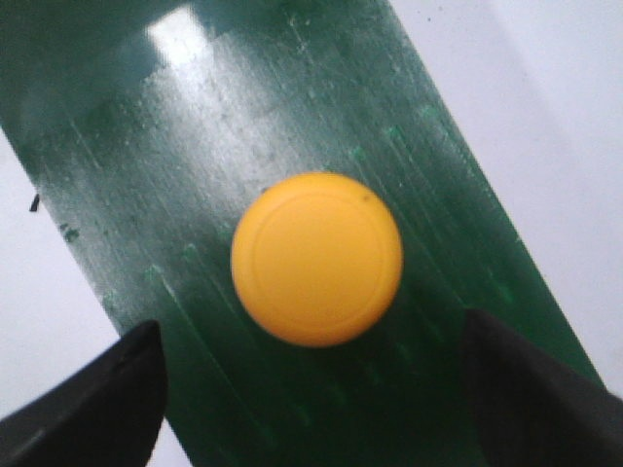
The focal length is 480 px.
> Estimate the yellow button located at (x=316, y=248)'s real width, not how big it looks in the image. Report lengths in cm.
Probably around 4.0 cm.
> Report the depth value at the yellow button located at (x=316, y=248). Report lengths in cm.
Somewhere near 11.0 cm.
